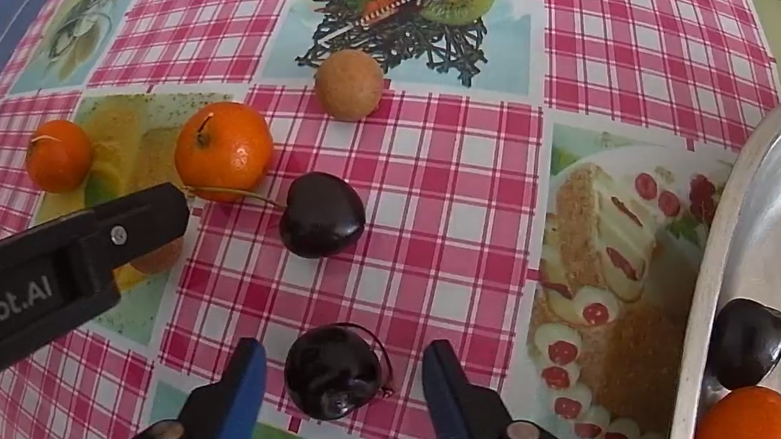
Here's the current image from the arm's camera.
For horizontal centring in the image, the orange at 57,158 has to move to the right.
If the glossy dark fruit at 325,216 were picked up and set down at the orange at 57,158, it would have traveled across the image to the left.
